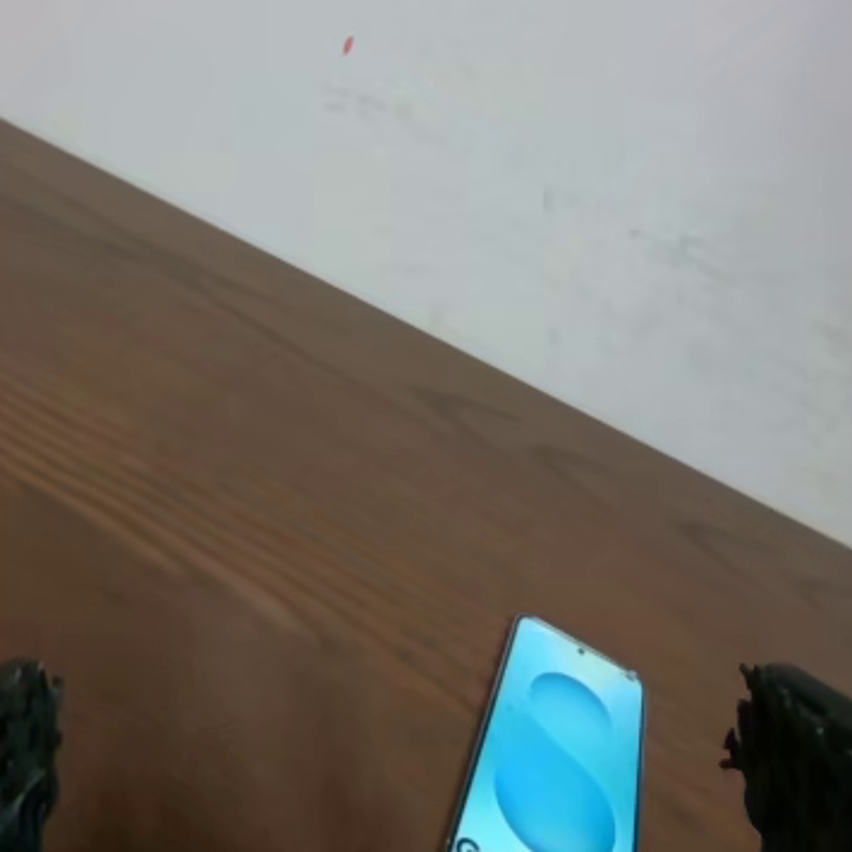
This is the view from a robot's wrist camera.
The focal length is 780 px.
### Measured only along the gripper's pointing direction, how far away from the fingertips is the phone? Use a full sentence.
The axial distance from the jaws to the phone is 0.150 m.

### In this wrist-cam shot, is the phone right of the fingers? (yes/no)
yes

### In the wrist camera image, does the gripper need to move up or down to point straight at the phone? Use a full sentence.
Going by the hand-eye camera, the hand must shift toward the phone down.

